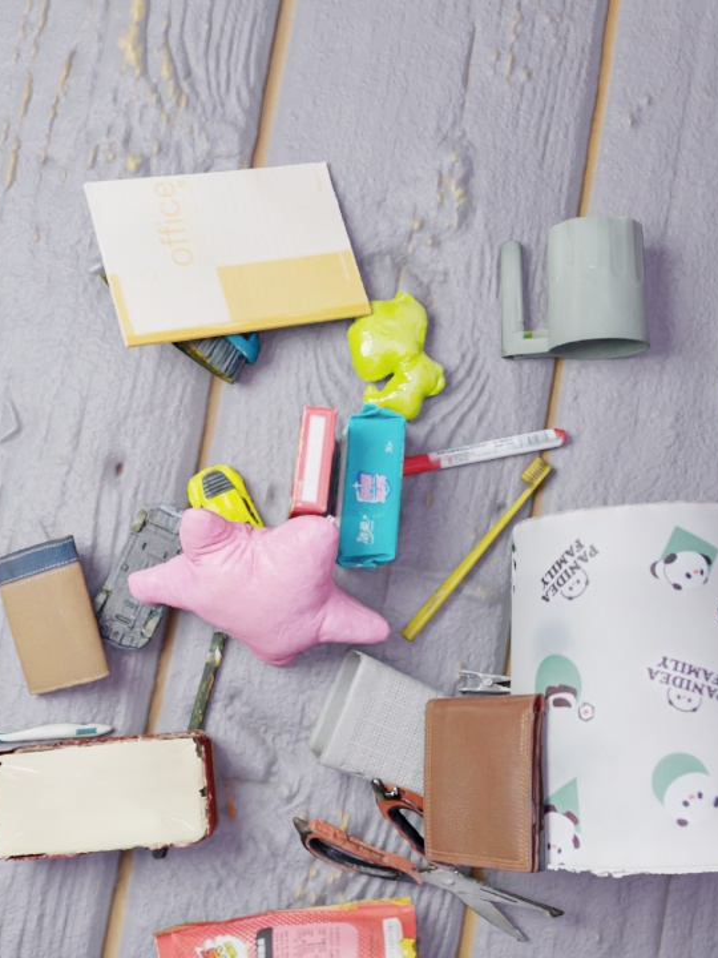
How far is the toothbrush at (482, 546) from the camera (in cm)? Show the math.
Edges: (547, 460), (404, 638)
Real span across the view: about 19.0 cm
Span in pixels = sqrt((547 - 404)^2 + (638 - 460)^2) = 228 px
Focal length: about 1220 px
Depth = focal length * real span / span in pixels = 1220 * 19.0 / 228 = 101.7 cm
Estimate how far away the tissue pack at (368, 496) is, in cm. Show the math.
Edges: (376, 405), (366, 569)
Real span across the view: about 13.1 cm
Span in pixels = sqrt((376 - 366)^2 + (569 - 405)^2) = 164 px
Depth = focal length * real span / span in pixels = 1220 * 13.1 / 164 = 97.5 cm
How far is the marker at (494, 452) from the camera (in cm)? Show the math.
Edges: (402, 468), (567, 435)
Real span across the view: about 14.2 cm
Span in pixels = sqrt((567 - 402)^2 + (468 - 435)^2) = 168 px
Depth = focal length * real span / span in pixels = 1220 * 14.2 / 168 = 103.1 cm
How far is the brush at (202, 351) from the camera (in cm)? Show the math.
Edges: (91, 271), (260, 343)
Real span across the view: about 14.9 cm
Span in pixels = sqrt((260 - 91)^2 + (343 - 271)^2) = 184 px
Depth = focal length * real span / span in pixels = 1220 * 14.9 / 184 = 98.8 cm
